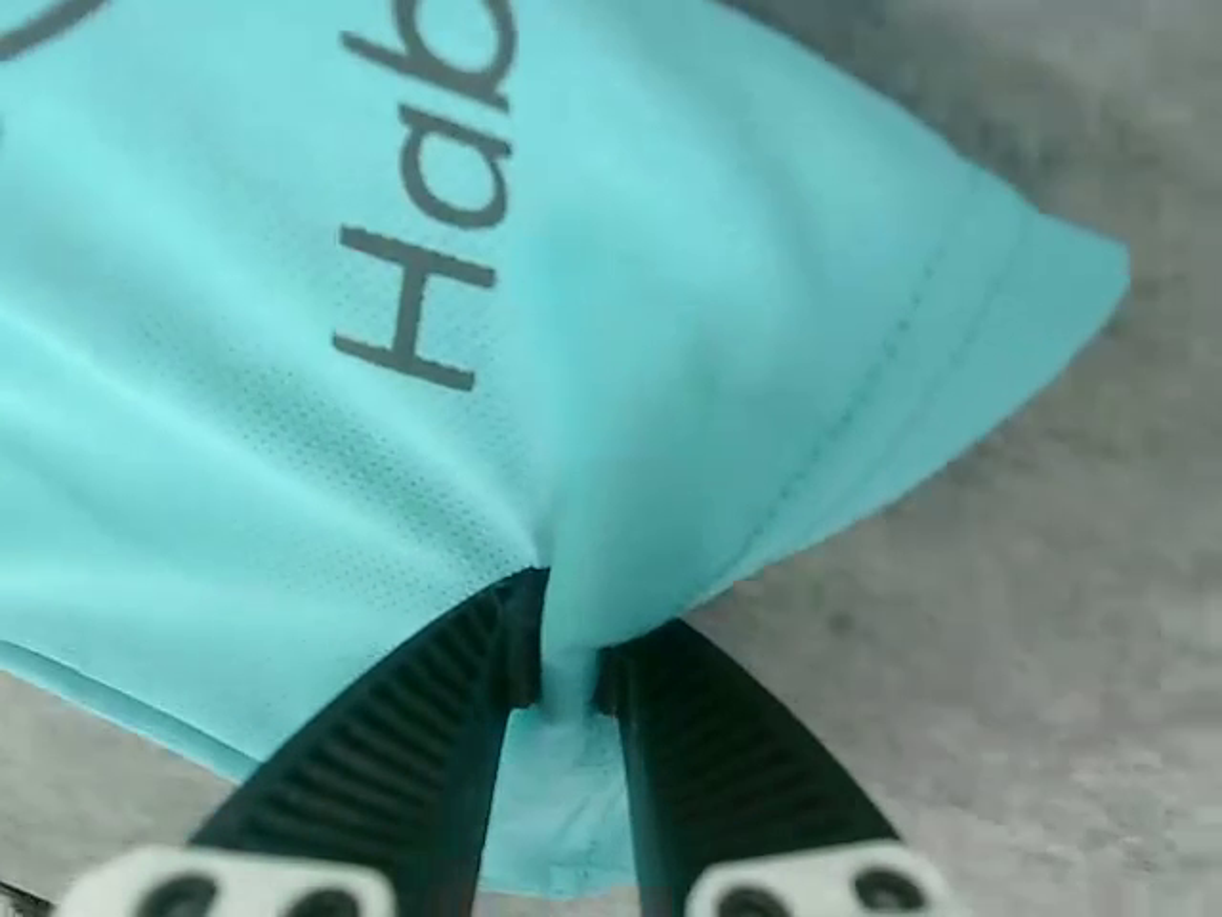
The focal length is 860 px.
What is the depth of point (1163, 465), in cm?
11.9
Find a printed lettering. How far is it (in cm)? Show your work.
Position in the image: (438, 203)
Opposite edges: (401, 156), (506, 191)
Apparent span = √((506 - 401)² + (191 - 156)²) = 111 px
Physical span ≈ 1.4 cm
Distance = focal length × physical span / apparent span = 860 × 1.4 / 111 = 10.8 cm
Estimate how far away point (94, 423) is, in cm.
13.2
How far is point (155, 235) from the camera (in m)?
0.117
